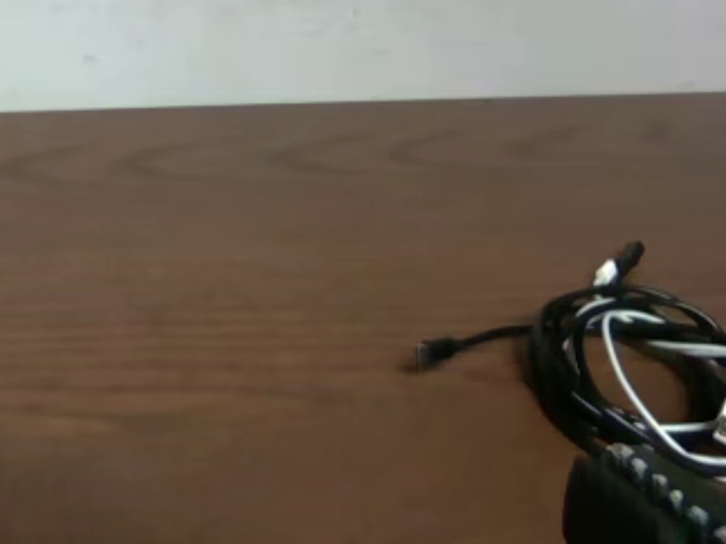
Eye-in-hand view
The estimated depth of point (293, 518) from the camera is 28.7 centimetres.
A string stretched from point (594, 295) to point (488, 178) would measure 17.0 centimetres.
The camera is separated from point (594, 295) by 40.5 centimetres.
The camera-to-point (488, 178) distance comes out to 55.2 centimetres.
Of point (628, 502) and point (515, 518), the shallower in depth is point (628, 502).
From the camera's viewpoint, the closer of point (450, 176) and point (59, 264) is point (59, 264).
